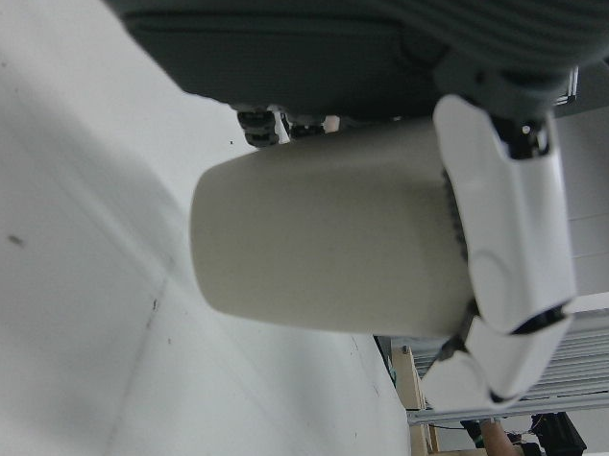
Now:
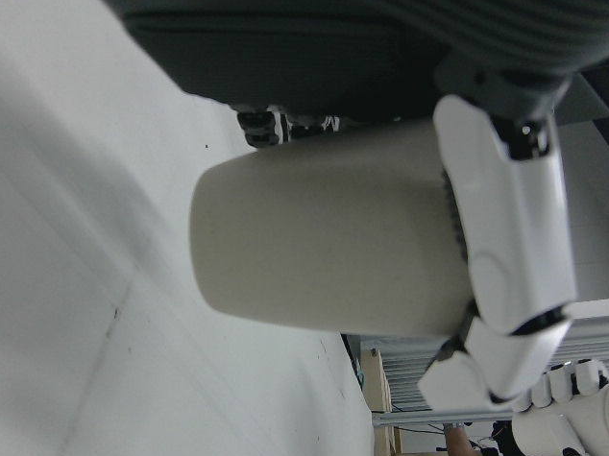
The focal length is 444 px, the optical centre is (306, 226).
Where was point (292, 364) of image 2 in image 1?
[326, 360]
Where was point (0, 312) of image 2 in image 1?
[45, 301]
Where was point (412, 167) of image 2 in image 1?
moved
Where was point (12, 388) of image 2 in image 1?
[59, 377]
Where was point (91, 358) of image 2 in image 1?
[133, 349]
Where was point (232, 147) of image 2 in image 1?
hidden
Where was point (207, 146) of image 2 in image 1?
[232, 141]
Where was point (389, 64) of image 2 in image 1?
on the gripper
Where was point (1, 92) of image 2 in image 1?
[35, 85]
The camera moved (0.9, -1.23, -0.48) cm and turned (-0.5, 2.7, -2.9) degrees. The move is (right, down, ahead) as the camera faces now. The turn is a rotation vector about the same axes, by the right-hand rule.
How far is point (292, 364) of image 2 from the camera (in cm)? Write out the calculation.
In image 1: (326, 360)
Lens distortion: small
Without the rotation = (326, 360) rotated by (0.5, -2.7, 2.9) degrees = (298, 356)
Shift in y = 356 - 364 = -8 px, too small to triangulate
Depth ≈ 61.4 cm
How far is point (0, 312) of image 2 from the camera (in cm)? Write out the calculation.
In image 1: (45, 301)
Lens distortion: small
Without the rotation = (45, 301) rotated by (0.5, -2.7, 2.9) degrees = (13, 285)
Shift in y = 285 - 312 = -27 px
Pixels from centre = 285 - 226 = 59 px
Depth = (focal length · move down - pixels from centre · move ahead) / shift = (444 · (-1.23) - 59 · (-0.48)) / (-27) = (-546.12 - (-28.32)) / (-27) = -517.8 / (-27) = 19.2 cm
